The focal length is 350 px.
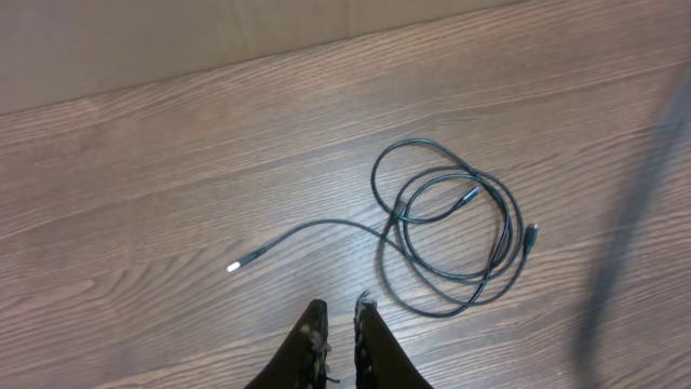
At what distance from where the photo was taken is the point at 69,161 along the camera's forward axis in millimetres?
467

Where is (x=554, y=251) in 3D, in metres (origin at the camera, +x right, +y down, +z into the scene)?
(0.273, 0.073, 0.456)

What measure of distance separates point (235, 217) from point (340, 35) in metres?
0.308

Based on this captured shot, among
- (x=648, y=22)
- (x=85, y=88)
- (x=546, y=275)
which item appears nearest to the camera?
(x=546, y=275)

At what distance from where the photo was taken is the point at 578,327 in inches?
17.02

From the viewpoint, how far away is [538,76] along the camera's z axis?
527mm

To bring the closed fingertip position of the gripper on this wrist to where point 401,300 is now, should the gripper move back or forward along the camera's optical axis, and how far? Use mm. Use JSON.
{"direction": "forward", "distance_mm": 339}

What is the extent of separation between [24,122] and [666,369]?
0.893 meters

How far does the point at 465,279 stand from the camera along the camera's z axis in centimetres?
44.3

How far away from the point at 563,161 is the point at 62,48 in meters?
0.661

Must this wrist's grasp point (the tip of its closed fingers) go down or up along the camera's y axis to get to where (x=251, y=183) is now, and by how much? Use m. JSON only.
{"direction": "up", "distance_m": 0.050}

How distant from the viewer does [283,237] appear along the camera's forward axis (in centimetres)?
44.6

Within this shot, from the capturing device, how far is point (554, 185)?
1.577 ft

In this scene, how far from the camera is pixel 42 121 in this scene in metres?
0.482

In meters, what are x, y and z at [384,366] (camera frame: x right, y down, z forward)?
(0.007, 0.030, 0.060)

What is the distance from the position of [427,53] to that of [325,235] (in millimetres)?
315

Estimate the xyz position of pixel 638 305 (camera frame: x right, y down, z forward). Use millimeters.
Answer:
(373, 140, 442)

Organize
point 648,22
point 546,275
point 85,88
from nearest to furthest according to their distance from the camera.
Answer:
point 546,275 → point 85,88 → point 648,22

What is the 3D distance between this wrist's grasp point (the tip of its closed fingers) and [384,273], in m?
0.356

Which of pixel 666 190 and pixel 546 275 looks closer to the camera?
pixel 546 275

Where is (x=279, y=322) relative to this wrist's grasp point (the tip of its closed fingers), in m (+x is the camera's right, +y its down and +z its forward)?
(-0.080, 0.120, 0.327)

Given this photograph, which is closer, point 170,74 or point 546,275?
point 546,275

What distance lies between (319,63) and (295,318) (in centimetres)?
35.8

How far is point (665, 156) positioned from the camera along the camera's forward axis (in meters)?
0.498

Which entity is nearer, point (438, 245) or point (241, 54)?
point (438, 245)

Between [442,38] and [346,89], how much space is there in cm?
17.5

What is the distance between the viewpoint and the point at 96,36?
1.346ft
